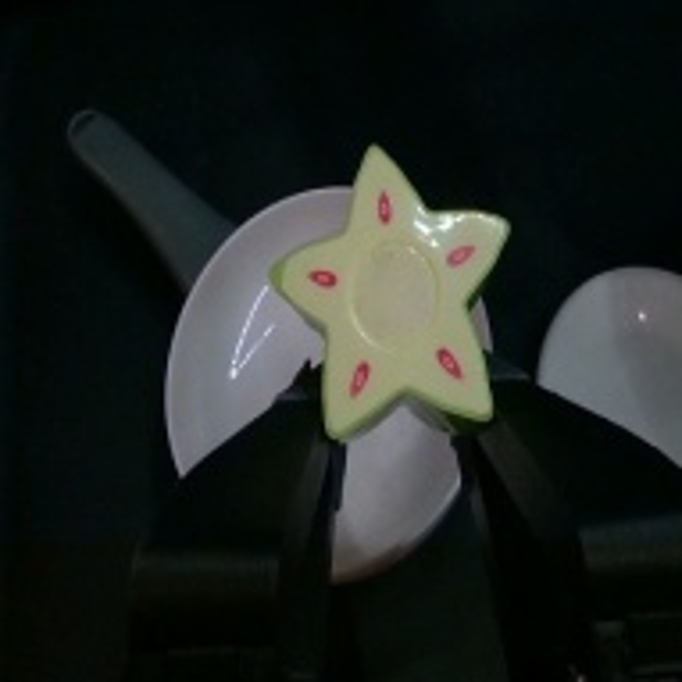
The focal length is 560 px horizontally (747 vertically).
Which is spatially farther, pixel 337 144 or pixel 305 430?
pixel 337 144

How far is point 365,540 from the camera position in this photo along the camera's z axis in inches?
7.69

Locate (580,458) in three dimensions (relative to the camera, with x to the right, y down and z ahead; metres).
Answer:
(0.036, 0.013, 0.084)

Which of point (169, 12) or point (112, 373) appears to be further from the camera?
point (169, 12)

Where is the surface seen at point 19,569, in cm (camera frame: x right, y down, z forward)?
(-13.4, 7.1, 24.1)

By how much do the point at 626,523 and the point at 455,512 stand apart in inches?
5.69

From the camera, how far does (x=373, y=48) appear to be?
1.021ft

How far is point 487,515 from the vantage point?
11.7 cm

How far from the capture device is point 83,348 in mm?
273

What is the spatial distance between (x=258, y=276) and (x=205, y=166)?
0.07m

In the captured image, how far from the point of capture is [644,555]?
7.0cm

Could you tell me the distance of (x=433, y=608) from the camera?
0.658 feet

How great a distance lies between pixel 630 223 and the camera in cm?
25.9

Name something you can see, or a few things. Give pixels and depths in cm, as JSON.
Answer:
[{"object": "white pan", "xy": [230, 355], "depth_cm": 23.9}, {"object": "white plate", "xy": [669, 383], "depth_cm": 22.2}]

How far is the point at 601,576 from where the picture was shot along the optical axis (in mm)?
70

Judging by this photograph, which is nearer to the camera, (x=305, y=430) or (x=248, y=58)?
(x=305, y=430)

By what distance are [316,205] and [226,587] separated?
183 mm

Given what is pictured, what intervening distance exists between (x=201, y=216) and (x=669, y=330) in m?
0.21
